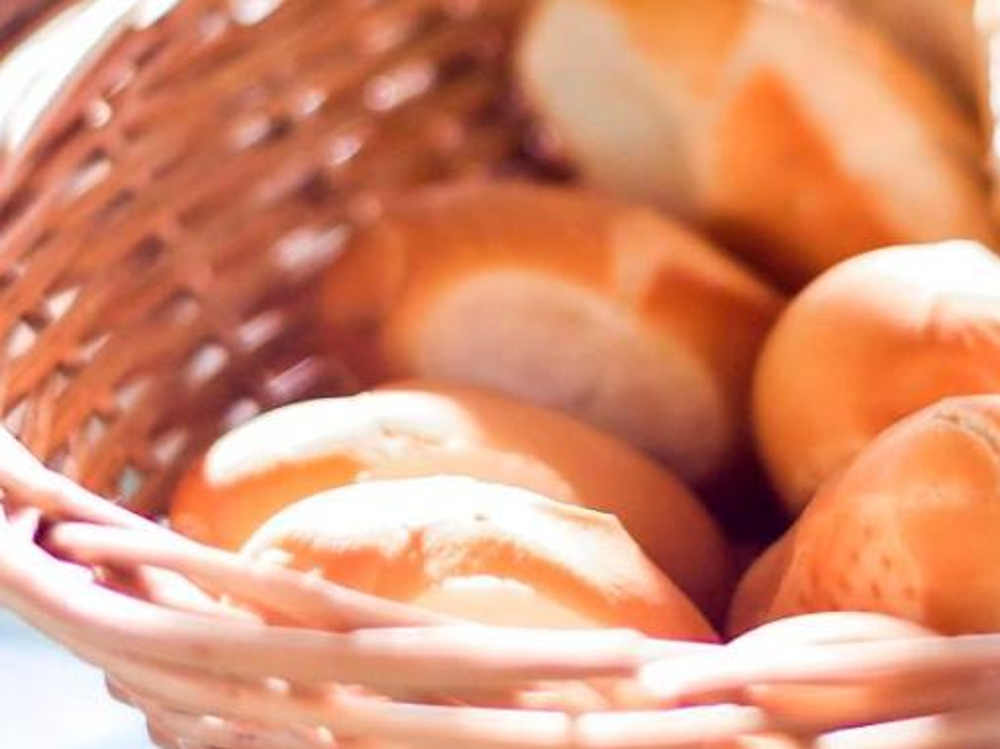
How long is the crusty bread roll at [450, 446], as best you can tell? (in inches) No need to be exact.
Approx. 3 in.
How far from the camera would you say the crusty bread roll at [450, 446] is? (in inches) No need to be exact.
Approx. 24 in.
